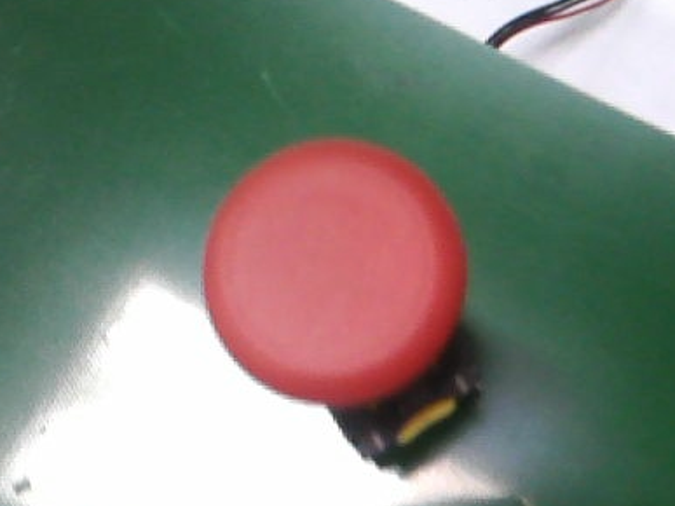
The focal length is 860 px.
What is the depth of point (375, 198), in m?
0.12
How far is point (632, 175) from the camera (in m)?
0.20
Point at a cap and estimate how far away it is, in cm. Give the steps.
Position in the image: (335, 271)
Edges: (243, 179), (430, 367)
Apparent span = √((430 − 243)² + (367 − 179)²) = 265 px
True span ≈ 3.7 cm
Distance = focal length × true span / apparent span = 860 × 3.7 / 265 = 12.0 cm
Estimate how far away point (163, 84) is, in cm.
21.2
